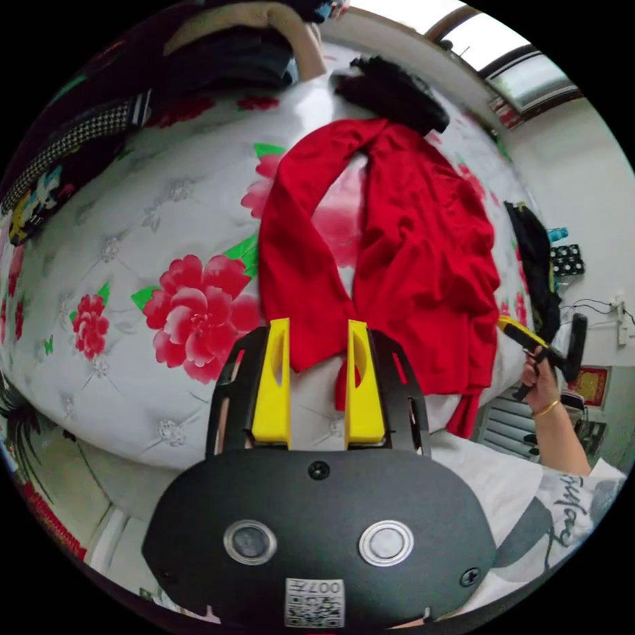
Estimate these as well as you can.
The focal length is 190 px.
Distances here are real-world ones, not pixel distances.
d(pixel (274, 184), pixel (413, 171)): 13.2 inches
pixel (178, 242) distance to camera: 8.7 inches
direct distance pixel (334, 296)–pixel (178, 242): 9.3 inches
